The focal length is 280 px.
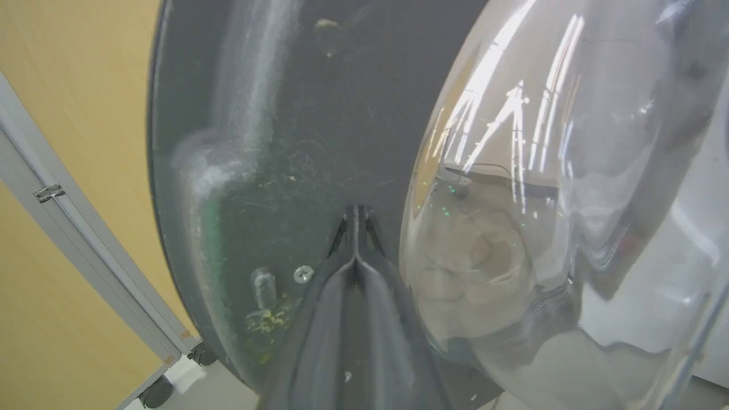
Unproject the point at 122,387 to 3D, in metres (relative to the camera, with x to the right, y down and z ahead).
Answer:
(-0.417, 0.330, 0.458)

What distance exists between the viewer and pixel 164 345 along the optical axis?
1.582 feet

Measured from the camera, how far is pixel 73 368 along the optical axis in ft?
1.32

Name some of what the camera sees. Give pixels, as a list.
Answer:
- glass bowl (541, 200)

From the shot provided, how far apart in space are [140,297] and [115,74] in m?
0.33

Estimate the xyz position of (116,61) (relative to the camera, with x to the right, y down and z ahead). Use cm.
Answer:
(-29.6, -16.5, 32.1)

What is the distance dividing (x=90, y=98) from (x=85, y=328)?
13.27 inches

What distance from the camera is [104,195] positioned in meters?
0.36

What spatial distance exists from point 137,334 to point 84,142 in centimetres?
32.1

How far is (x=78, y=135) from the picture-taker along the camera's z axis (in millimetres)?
320

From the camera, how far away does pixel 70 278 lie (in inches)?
14.39

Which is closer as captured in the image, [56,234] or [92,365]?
[56,234]

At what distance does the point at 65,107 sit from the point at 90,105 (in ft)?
0.09

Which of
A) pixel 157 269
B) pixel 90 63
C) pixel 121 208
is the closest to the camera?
pixel 90 63

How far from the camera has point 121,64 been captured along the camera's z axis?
32.4cm

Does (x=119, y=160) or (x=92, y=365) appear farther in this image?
(x=92, y=365)

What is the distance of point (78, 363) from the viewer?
1.317 feet

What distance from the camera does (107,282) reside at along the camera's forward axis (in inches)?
15.59
